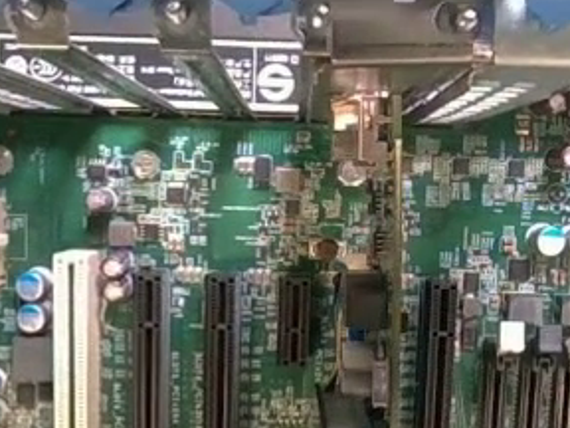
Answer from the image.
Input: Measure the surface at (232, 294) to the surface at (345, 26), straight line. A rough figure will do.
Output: 120mm.
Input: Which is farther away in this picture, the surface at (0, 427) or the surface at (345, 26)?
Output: The surface at (0, 427).
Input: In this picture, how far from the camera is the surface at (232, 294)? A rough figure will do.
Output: 219mm.
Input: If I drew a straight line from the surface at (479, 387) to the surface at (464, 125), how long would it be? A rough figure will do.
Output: 75mm.
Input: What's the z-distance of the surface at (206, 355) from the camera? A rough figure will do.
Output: 221mm.
